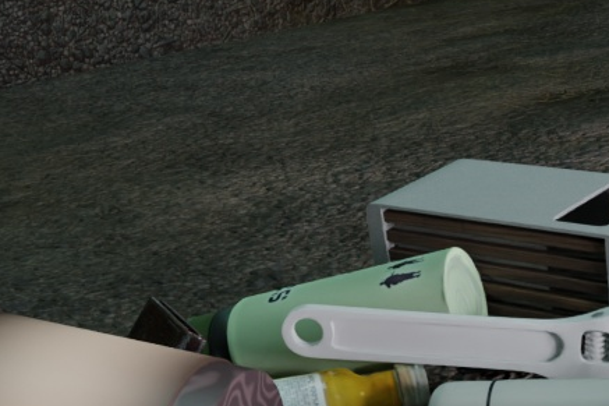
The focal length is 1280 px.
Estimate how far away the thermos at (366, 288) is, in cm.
94.2
